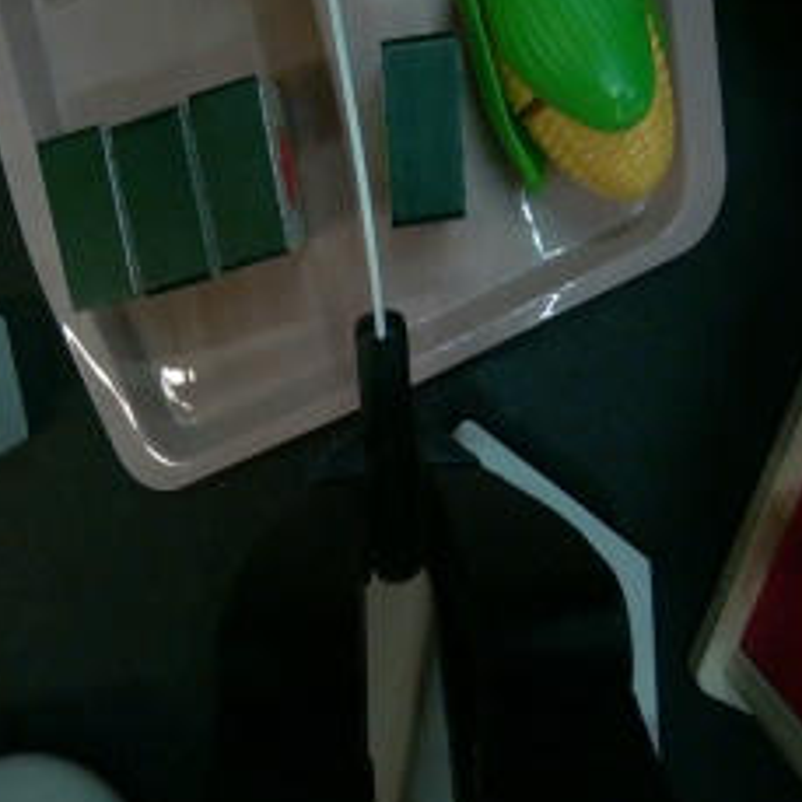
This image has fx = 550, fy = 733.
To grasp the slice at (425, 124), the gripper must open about 0.8 inches.
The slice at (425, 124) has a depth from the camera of 5.9 inches.
